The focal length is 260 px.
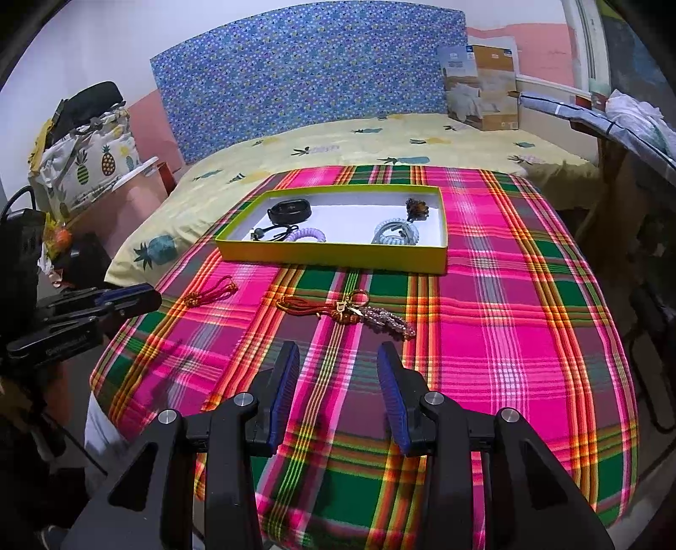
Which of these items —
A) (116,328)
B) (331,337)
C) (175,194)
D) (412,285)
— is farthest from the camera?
(175,194)

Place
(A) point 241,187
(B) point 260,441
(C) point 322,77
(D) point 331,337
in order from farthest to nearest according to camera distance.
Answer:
(C) point 322,77 > (A) point 241,187 > (D) point 331,337 > (B) point 260,441

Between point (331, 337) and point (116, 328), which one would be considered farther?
point (331, 337)

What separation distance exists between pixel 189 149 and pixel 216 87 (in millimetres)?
430

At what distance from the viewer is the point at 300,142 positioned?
1.12 m

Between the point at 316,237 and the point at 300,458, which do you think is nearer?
the point at 300,458

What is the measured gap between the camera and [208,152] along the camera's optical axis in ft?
4.31

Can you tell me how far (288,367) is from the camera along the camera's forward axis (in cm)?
9.6

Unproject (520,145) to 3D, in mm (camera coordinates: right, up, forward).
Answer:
(856, 642, 853)

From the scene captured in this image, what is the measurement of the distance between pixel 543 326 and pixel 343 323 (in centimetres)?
18.9

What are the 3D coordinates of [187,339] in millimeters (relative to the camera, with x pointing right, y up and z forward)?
(-155, -58, 235)

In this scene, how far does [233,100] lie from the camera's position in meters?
1.14

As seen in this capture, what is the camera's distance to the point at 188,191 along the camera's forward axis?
0.87 meters

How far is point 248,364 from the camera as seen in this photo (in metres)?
0.20

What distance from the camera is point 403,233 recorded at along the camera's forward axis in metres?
0.28

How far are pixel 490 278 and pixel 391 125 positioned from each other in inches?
50.62

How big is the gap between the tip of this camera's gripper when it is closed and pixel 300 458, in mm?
83

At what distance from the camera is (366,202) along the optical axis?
0.37 meters

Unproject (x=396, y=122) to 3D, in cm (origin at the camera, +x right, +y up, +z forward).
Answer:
(33.4, 89.6, 121.7)

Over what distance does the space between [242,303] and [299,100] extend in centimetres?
143.7

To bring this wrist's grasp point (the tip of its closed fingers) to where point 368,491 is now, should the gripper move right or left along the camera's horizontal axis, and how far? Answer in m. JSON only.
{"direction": "right", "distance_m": 0.018}

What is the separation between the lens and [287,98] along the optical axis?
1.20 metres

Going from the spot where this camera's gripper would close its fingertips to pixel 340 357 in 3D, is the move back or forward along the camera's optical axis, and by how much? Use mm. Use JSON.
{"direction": "forward", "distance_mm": 71}

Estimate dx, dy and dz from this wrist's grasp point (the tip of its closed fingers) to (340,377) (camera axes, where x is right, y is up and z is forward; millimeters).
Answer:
(2, -33, 57)

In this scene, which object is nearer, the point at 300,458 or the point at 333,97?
the point at 300,458

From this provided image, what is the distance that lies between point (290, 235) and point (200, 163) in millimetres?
1280

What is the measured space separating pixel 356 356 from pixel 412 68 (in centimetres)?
170.4
